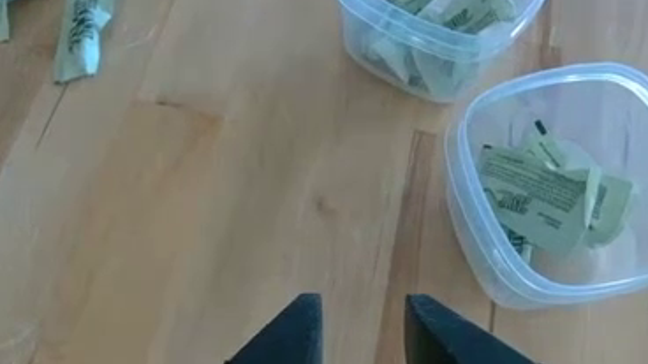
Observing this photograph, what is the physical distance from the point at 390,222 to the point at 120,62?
0.151m

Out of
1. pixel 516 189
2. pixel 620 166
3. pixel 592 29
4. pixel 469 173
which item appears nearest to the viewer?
pixel 469 173

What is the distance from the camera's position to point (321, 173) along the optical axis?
25.9 cm

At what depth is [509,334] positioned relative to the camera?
0.750ft

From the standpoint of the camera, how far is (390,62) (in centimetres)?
26.2

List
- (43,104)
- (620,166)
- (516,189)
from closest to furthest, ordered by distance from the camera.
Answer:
(516,189) < (620,166) < (43,104)

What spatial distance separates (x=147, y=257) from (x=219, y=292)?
0.035 metres

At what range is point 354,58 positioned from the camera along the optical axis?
0.914ft

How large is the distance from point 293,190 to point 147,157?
68mm

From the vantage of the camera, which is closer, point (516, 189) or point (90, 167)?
point (516, 189)

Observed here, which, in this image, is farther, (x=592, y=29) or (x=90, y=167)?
(x=592, y=29)

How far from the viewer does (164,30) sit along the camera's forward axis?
29.1 cm

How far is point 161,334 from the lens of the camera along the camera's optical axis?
224mm

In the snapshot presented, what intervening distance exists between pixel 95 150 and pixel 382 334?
15.1 cm

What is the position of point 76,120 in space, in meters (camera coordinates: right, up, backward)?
(-0.114, 0.028, -0.266)

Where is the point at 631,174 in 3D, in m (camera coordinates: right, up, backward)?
(0.131, 0.003, -0.245)

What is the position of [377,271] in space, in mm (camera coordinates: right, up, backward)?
(22, -38, -239)

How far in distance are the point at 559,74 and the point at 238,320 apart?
155 mm

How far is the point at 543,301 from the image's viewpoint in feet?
0.607

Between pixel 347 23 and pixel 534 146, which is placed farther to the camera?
pixel 347 23

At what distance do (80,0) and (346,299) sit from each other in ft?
0.643

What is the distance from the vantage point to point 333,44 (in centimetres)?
29.1

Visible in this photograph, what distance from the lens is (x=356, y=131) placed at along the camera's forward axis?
10.57 inches
